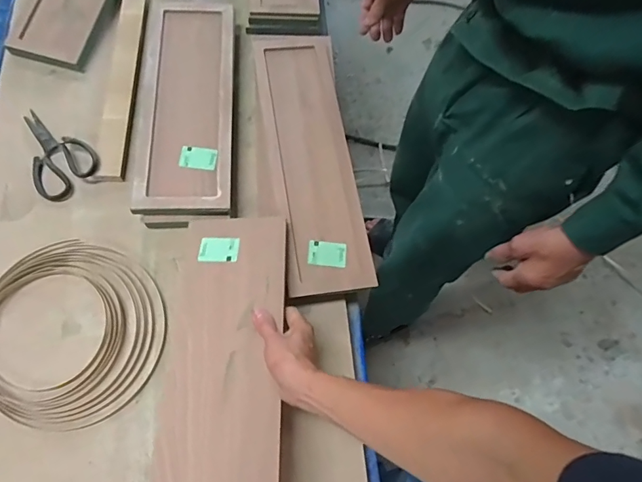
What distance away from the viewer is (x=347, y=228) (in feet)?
2.305

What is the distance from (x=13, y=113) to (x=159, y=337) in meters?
0.513

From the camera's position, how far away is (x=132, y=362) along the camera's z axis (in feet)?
2.071

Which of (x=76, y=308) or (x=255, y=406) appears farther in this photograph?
(x=76, y=308)

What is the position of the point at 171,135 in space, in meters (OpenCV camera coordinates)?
(-0.261, -0.183, 0.728)

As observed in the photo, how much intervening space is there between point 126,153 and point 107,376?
1.239 feet

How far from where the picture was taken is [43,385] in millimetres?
603

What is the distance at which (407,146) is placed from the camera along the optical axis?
894mm

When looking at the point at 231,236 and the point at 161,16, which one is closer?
the point at 231,236

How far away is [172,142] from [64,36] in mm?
337

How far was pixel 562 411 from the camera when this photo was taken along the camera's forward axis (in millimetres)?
1287

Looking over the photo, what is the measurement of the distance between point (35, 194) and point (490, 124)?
72.5cm

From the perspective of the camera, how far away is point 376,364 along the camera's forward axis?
1.258 metres

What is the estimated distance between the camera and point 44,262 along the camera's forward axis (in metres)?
0.644

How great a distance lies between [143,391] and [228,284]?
20.4cm

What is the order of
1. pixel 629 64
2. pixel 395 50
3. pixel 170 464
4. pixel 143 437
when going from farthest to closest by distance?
pixel 395 50 > pixel 143 437 > pixel 170 464 > pixel 629 64

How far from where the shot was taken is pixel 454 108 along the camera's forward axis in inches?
24.41

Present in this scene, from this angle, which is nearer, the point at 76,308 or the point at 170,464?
the point at 170,464

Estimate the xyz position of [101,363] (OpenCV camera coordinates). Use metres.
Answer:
(-0.333, 0.185, 0.627)

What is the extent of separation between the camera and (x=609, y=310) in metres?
1.419

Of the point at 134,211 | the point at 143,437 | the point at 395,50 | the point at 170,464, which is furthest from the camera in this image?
the point at 395,50

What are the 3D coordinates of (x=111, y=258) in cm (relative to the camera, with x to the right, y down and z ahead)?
(-33.8, 2.8, 66.9)

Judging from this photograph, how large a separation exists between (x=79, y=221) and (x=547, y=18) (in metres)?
0.711
